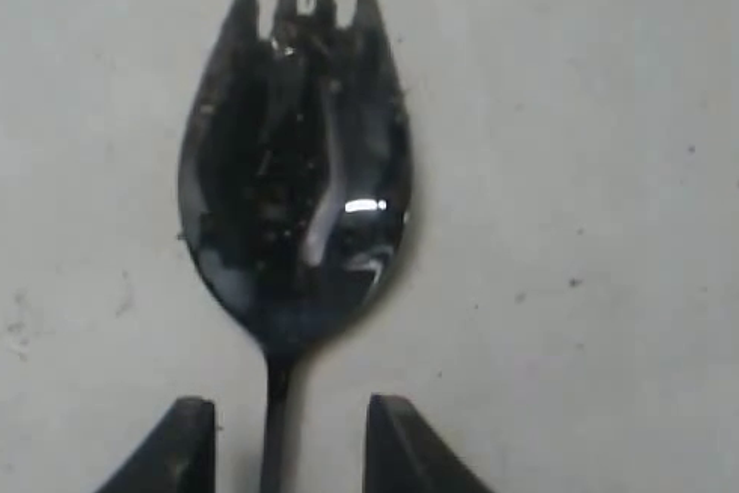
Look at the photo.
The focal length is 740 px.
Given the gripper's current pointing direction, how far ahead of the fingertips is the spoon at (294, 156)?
18 millimeters

